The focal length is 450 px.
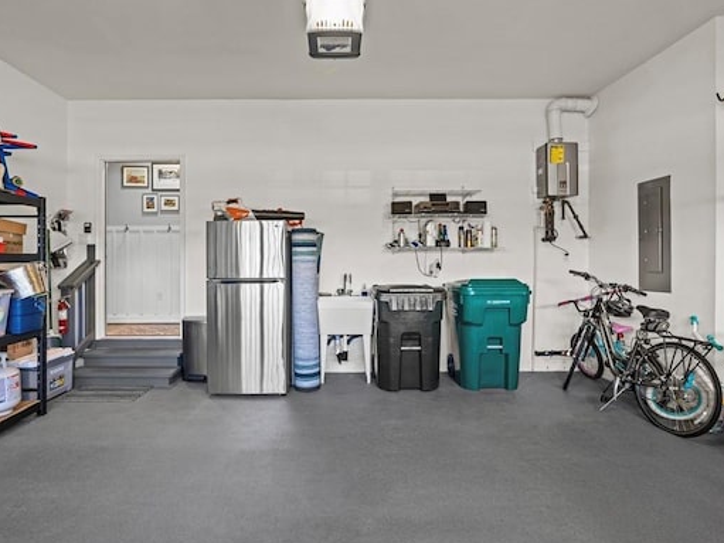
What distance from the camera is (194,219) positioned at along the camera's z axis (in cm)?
485

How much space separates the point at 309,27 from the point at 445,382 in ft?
11.2

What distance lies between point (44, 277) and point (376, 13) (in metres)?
3.32

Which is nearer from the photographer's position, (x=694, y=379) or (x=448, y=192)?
(x=694, y=379)

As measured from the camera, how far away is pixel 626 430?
3301 mm

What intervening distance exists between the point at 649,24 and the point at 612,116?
1.24 meters

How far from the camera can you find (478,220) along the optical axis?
16.4ft

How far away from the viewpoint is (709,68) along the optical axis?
3.49 m

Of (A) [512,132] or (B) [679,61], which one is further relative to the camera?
(A) [512,132]

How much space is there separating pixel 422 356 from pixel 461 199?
185 cm

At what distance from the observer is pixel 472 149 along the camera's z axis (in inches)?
197

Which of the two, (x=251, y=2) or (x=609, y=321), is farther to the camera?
(x=609, y=321)

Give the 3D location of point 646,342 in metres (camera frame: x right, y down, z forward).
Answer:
(2.18, 0.54, 3.61)

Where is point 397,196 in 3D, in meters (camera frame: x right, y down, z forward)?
(0.38, -0.82, 4.96)

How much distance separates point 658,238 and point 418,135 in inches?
96.2

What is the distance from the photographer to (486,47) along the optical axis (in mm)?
3773

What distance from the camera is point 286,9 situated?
3.12 m

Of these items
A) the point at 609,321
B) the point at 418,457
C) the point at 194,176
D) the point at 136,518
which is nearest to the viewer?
the point at 136,518

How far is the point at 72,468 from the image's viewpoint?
2.53m

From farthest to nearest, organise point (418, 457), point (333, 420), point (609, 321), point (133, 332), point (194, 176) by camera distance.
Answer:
point (133, 332) → point (194, 176) → point (609, 321) → point (333, 420) → point (418, 457)

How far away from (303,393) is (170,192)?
4.18m

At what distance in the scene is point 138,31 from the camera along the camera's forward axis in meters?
3.35

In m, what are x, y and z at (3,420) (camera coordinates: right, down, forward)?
(-2.44, 1.01, 2.94)
